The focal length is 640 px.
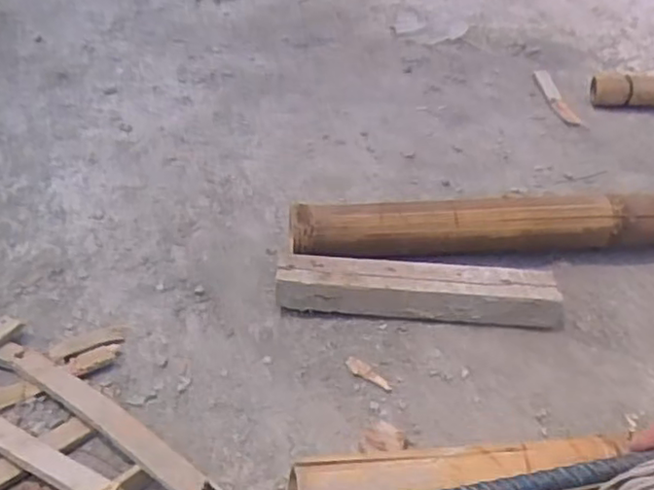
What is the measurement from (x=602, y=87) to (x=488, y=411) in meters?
0.700

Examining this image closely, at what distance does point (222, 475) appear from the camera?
0.539 m

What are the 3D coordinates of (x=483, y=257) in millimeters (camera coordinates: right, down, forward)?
(186, 14, 766)

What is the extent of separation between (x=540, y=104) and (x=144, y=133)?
26.10 inches

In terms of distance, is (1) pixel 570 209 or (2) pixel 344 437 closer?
(2) pixel 344 437

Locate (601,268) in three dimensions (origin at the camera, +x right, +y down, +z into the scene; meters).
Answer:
(0.331, 0.029, 0.774)

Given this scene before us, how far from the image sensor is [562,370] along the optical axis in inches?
25.65

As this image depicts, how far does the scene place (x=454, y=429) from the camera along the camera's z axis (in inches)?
23.10

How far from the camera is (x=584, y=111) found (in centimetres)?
110.5

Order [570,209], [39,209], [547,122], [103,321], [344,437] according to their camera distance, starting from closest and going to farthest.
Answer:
[344,437] → [103,321] → [570,209] → [39,209] → [547,122]

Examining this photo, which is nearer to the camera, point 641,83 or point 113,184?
point 113,184

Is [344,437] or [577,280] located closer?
[344,437]

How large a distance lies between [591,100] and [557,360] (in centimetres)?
63.1

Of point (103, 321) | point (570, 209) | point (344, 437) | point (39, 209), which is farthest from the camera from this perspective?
point (39, 209)

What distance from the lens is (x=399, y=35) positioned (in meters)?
1.336

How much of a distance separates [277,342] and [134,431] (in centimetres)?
17.2

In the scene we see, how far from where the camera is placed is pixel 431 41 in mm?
1312

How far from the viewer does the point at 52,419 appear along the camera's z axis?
579 millimetres

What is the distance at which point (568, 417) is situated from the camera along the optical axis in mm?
597

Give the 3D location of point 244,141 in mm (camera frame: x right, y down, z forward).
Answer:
(-125, -157, 976)

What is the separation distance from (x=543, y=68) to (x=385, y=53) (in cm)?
30.7

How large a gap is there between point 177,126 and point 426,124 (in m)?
0.393

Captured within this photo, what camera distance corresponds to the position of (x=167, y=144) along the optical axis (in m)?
0.963
